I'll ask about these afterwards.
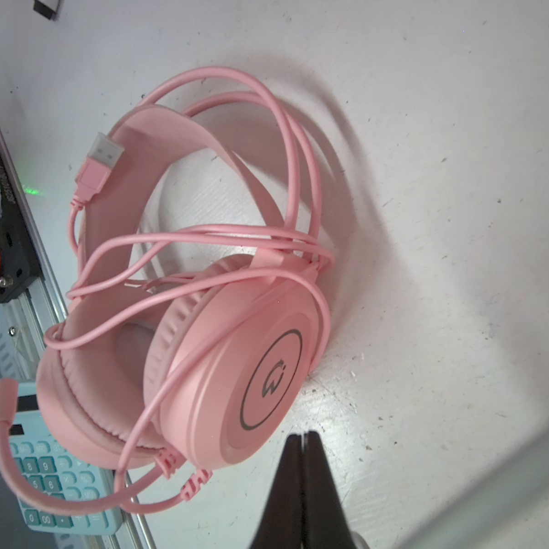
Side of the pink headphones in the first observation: left.
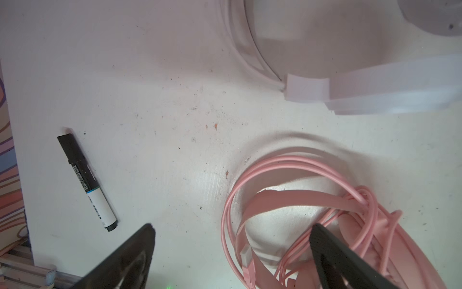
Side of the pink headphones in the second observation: right.
